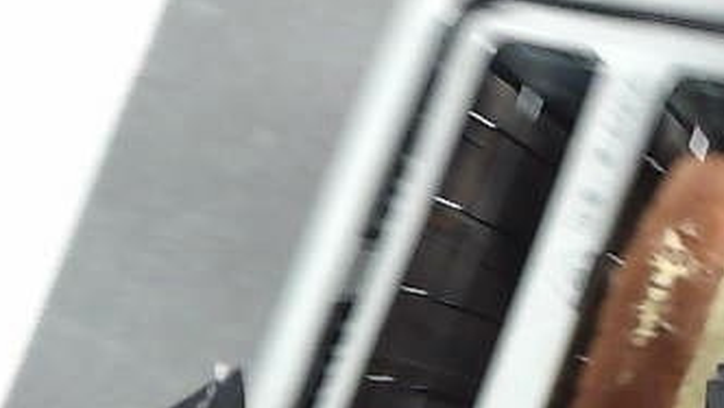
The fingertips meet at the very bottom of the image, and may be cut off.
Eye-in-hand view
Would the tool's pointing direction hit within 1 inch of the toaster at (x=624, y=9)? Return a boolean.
False
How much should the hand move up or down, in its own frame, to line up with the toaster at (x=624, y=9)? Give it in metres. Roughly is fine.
Move 0.03 metres up.
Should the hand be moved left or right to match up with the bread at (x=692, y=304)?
I'm going with right.
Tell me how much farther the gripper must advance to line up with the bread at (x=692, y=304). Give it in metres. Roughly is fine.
The bread at (x=692, y=304): 0.06 metres.
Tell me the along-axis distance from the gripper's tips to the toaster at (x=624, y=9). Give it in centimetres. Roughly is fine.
Close to 13 centimetres.
